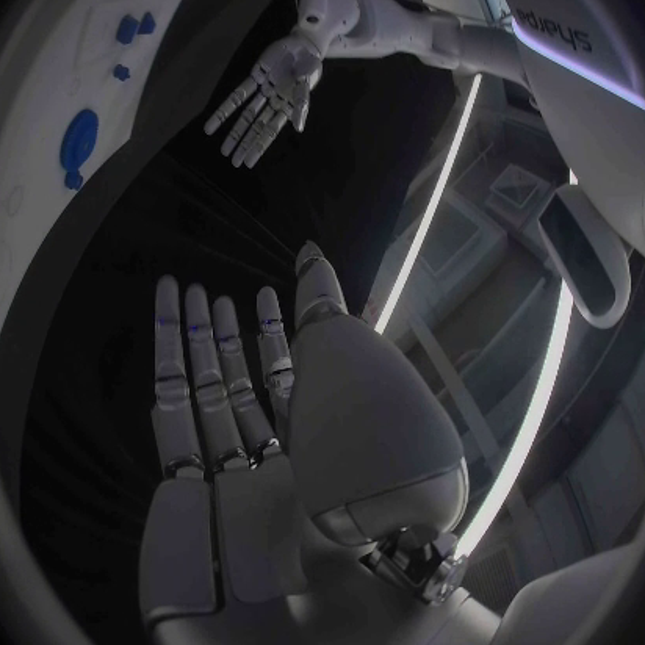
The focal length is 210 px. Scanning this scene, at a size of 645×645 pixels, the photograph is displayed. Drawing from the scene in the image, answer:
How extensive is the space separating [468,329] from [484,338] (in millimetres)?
184

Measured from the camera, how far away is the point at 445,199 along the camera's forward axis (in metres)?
2.347

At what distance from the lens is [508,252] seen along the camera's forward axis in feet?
5.938

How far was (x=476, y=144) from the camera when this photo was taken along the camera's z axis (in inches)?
89.64

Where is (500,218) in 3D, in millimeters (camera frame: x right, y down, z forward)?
(2179, -1031, 1927)

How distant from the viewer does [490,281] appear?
1.867 m

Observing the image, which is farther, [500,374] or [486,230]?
[486,230]

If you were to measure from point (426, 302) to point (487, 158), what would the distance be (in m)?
2.119

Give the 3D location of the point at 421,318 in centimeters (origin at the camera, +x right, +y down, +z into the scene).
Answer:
(111.2, -3.6, 220.1)

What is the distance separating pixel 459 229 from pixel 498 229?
19.74 inches

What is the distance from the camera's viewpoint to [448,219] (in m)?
2.292

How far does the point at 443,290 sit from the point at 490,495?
5.699 ft

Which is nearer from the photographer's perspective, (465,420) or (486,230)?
(465,420)

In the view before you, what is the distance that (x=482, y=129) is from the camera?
2.082 meters

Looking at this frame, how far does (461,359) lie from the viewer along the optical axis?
1855 mm

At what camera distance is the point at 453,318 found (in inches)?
79.25

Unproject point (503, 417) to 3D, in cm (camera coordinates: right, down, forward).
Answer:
(169.2, 70.5, 146.7)

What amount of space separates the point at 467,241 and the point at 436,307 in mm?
802

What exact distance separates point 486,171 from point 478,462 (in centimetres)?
294.8

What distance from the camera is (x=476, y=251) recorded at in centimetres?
202.7
